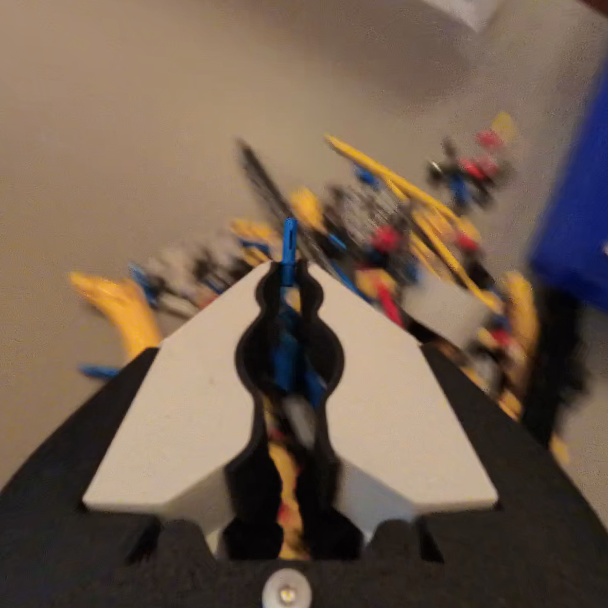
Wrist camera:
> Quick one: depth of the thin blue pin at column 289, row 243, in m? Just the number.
0.145
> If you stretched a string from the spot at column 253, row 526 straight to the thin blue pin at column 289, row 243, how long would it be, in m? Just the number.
0.139
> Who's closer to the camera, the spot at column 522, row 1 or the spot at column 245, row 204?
spot at column 245, row 204
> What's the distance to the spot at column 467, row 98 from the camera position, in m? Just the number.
0.257
